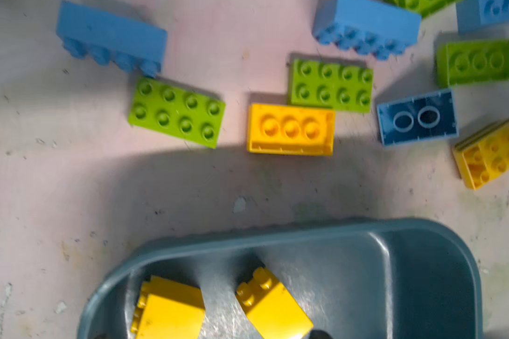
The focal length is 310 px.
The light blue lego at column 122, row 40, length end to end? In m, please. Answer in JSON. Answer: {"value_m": 0.064}
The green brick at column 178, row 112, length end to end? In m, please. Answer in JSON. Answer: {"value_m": 0.063}
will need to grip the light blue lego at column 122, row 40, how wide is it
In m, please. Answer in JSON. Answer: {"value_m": 0.031}
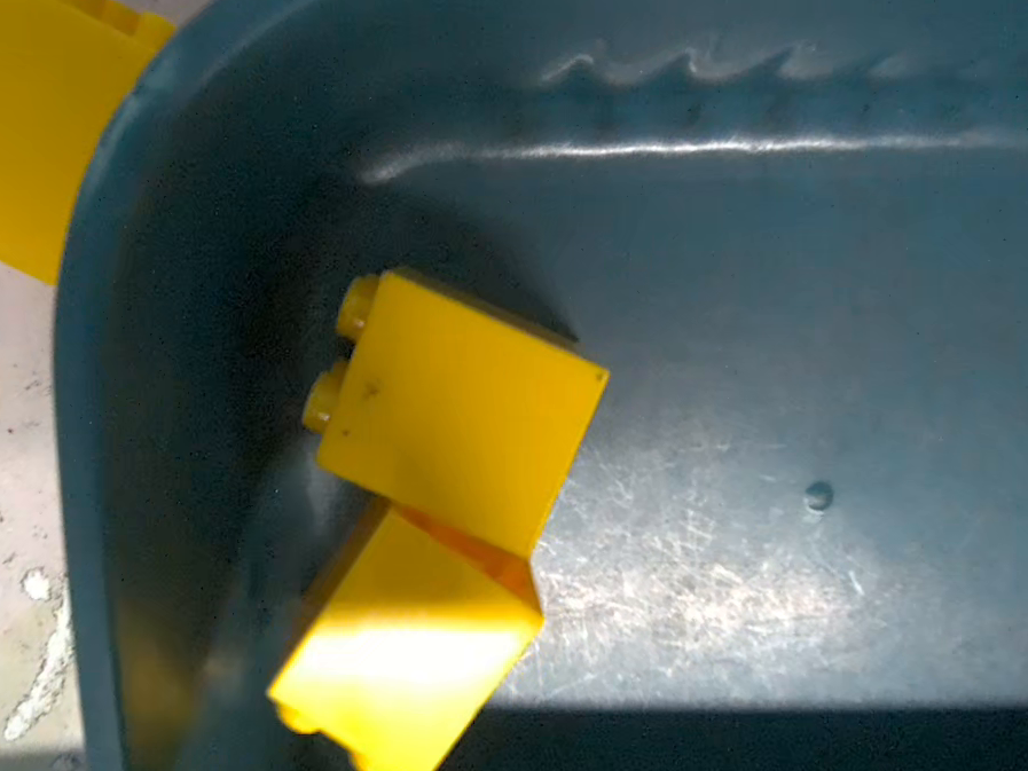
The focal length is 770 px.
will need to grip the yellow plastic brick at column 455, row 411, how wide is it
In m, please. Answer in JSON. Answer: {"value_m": 0.039}
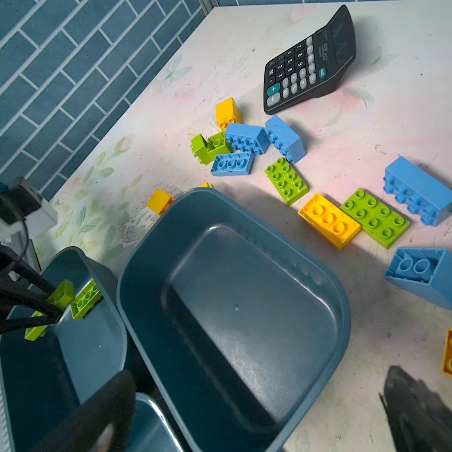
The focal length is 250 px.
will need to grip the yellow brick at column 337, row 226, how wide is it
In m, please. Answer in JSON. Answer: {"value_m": 0.032}
